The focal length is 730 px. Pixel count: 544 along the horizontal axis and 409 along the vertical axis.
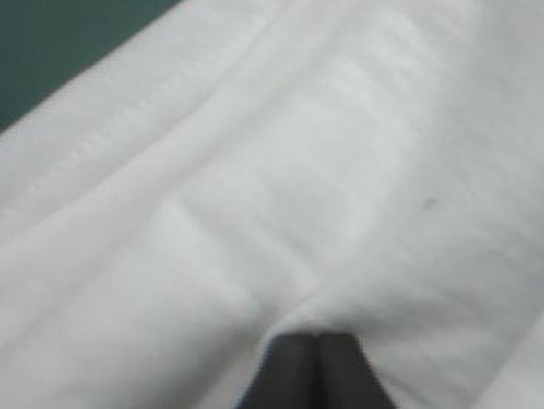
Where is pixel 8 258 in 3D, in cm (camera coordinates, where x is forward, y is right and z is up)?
(12.1, -4.2, -0.9)

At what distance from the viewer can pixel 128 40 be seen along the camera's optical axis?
0.420 ft

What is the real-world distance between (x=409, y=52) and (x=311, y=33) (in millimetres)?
17

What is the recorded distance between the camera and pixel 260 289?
0.115 meters

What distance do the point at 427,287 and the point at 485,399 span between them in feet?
0.083

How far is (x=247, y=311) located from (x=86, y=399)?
0.088ft

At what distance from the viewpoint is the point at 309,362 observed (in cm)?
10.4

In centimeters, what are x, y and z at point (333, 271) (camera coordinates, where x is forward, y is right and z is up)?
(11.7, 1.0, -1.1)

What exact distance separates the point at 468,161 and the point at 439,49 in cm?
2.0

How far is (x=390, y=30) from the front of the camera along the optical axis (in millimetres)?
123

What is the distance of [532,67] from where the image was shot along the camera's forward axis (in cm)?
12.3

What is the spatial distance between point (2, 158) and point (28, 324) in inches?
1.07

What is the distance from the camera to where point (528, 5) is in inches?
4.91

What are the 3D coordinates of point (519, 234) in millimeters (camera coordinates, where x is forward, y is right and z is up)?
(120, 41, -5)

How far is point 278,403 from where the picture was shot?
9.3cm

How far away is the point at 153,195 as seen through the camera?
0.122 m

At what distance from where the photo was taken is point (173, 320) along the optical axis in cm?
11.4
